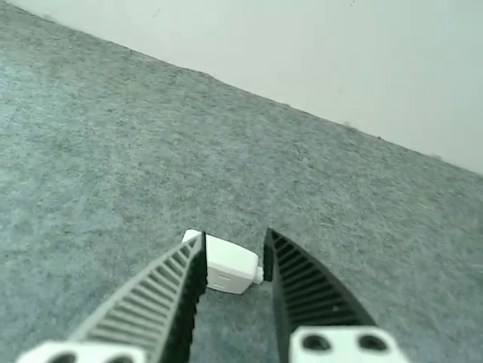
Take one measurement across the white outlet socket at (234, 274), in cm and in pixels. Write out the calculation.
Real size ≈ 3.3 cm
Edges: (234, 243), (234, 293)
Apparent size = 293 - 243 = 50 px
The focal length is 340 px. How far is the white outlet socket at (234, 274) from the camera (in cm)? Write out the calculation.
Distance = focal length × real size / apparent size = 340 × 3.3 / 50 = 22.4 cm
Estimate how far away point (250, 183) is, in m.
0.307
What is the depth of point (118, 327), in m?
0.082
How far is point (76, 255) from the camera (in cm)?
21.4
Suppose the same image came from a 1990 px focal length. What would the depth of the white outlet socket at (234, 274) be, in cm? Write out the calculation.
Distance = focal length × real size / apparent size = 1990 × 3.3 / 50 = 131.3 cm
